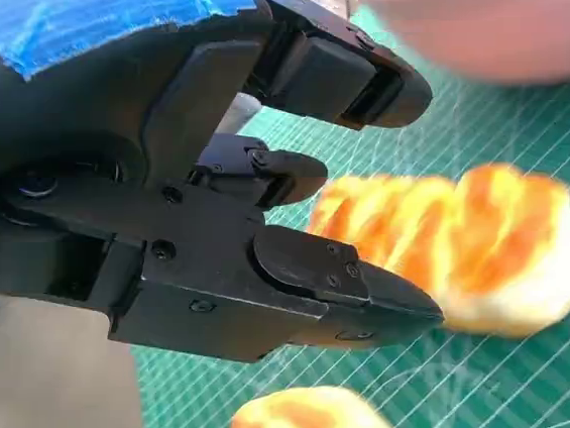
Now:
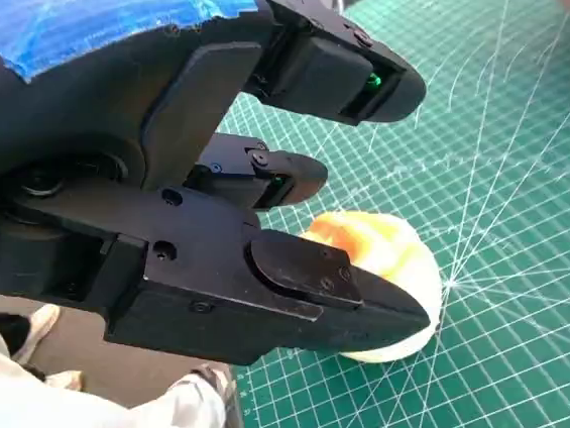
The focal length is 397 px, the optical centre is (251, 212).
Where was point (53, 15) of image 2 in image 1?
moved
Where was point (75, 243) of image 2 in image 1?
on the gripper
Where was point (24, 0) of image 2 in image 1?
moved
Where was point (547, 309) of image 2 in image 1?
out of view
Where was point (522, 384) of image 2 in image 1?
out of view
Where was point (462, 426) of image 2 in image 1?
out of view
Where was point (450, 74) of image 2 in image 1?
[366, 159]
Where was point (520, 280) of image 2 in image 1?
out of view
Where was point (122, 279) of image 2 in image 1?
on the gripper
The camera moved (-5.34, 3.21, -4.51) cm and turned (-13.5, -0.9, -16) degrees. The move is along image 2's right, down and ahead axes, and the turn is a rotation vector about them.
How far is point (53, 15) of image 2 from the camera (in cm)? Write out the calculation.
Match in image 1: it moved, so can't triangulate
Depth by eye ~ 5.3 cm
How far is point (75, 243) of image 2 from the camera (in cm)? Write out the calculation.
Match in image 1: it moves with the camera, so can't triangulate
Depth by eye ~ 6.2 cm
